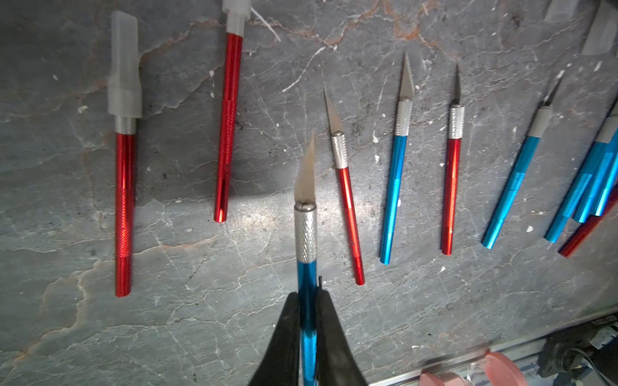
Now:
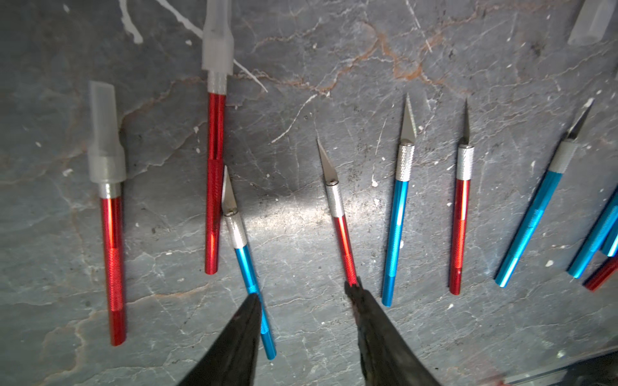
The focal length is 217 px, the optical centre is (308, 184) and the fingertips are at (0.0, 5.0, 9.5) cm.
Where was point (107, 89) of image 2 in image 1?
[130, 20]
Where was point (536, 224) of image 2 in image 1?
[518, 187]
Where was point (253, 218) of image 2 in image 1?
[261, 168]
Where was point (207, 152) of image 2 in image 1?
[222, 95]
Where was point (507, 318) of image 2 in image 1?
[493, 284]
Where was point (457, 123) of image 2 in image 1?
[449, 85]
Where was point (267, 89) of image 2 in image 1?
[280, 38]
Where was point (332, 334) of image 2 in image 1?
[333, 295]
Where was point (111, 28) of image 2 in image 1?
out of view
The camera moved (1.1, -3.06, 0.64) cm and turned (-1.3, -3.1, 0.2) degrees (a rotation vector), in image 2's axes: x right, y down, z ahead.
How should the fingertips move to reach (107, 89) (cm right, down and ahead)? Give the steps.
In image 1: (130, 20)
Lens distortion: small
With the camera's turn undone = (130, 20) rotated by (1.3, 3.1, -0.2) degrees = (145, 20)
Disparity in y = 20 - 89 = -69 px
Pixels from centre = 20 - 184 = -164 px
Depth = (focal length * move down - pixels from centre * move ahead) / disparity = (217 * (-3.06) - (-164) * 0.64) / (-69) = (-664.02 - (-104.96)) / (-69) = -559.06 / (-69) = 8.1 cm
Right of the camera ≈ -7.6 cm
Down from the camera ≈ -3.3 cm
From the fingertips = (right, down, depth) - fingertips = (-7.6, -3.3, 8.1) - (0.0, 5.0, 9.5) = (-7.6, -8.3, -1.4) cm
Between the fingers? no
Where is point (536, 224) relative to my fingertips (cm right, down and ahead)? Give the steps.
In image 1: (518, 187)
Lens distortion: small
With the camera's turn undone = (518, 187) rotated by (1.3, 3.1, -0.2) degrees = (542, 181)
Disparity in y = 181 - 224 = -43 px
Pixels from centre = 181 - 184 = -3 px
Depth = (focal length * move down - pixels from centre * move ahead) / disparity = (217 * (-3.06) - (-3) * 0.64) / (-43) = (-664.02 - (-1.92)) / (-43) = -662.1 / (-43) = 15.4 cm
Right of the camera ≈ 16.3 cm
Down from the camera ≈ 2.7 cm
From the fingertips = (right, down, depth) - fingertips = (16.3, 2.7, 15.4) - (0.0, 5.0, 9.5) = (16.3, -2.3, 5.9) cm
Between the fingers? no
